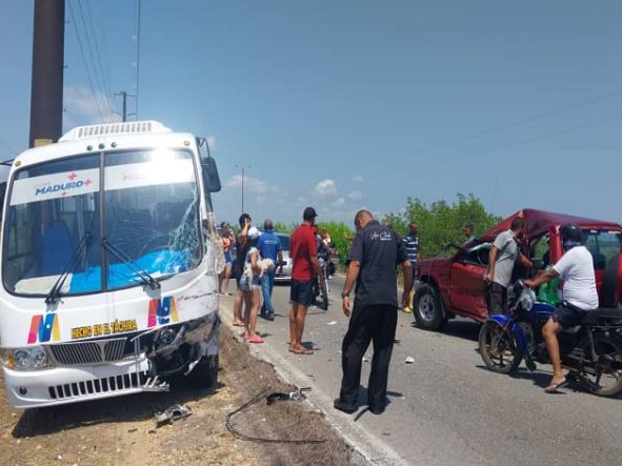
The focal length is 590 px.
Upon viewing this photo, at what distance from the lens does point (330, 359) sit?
27.1 feet

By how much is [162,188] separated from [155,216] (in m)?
0.32

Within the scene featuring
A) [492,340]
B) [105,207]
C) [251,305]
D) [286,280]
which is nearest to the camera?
[105,207]

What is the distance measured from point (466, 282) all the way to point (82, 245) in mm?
6403

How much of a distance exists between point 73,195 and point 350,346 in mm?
3256

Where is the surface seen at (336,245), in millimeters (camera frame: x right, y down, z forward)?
(1419, 715, 33140)

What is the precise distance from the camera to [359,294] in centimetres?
558

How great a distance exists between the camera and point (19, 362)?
5.37 metres

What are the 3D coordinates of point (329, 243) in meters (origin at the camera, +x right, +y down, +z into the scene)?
(0.56, 0.32, 17.58)

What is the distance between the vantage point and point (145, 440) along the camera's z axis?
5245 millimetres

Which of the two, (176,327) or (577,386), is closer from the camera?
(176,327)

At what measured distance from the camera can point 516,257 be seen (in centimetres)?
869

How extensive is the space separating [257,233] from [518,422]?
542 cm

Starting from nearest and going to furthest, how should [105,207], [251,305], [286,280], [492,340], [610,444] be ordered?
1. [610,444]
2. [105,207]
3. [492,340]
4. [251,305]
5. [286,280]

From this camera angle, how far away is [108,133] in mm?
6945

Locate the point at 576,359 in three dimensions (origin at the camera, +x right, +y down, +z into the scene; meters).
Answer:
(3.05, 1.45, 6.82)

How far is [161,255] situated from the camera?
19.6 feet

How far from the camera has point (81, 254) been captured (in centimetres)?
583

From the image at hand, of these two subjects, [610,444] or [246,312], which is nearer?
[610,444]

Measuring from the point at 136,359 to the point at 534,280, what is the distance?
15.0 ft

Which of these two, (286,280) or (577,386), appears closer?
(577,386)

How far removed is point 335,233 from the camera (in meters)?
34.3

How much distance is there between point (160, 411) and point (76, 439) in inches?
34.2
